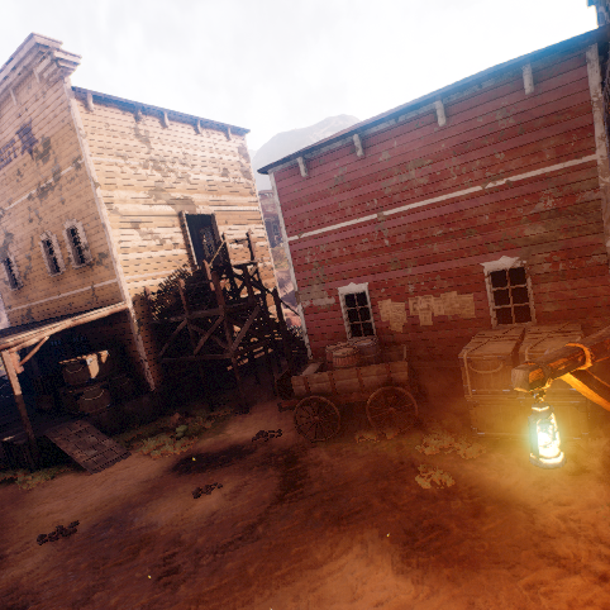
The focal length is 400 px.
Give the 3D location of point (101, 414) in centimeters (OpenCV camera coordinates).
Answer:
(-640, 351, 1308)

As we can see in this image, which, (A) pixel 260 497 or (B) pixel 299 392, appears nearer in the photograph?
(A) pixel 260 497

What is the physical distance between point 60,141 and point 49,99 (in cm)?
132

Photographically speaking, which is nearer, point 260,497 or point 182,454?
point 260,497

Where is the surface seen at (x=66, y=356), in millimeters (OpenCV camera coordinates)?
(-9969, 2203, 17555)

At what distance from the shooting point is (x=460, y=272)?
9.59 metres

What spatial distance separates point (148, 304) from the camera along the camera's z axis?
48.0 feet

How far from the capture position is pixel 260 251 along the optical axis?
2003 cm

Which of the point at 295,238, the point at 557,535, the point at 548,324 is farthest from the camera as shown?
the point at 295,238

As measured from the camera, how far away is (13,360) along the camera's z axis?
11345 mm

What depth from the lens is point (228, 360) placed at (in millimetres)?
17381

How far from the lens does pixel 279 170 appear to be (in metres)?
12.1

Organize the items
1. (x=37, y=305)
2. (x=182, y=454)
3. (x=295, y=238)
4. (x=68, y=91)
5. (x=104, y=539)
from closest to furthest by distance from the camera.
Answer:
1. (x=104, y=539)
2. (x=182, y=454)
3. (x=295, y=238)
4. (x=68, y=91)
5. (x=37, y=305)

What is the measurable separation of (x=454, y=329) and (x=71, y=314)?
13.8m

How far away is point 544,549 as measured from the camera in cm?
476

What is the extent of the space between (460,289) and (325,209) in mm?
4266

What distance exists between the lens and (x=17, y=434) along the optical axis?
492 inches

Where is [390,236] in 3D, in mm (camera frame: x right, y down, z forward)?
(2231, -1757, 10437)

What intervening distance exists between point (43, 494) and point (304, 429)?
6.54 metres

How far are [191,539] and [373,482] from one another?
3279mm

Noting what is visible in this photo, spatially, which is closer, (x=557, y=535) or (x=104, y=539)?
(x=557, y=535)

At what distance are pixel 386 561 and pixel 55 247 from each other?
16212 millimetres

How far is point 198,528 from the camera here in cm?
705
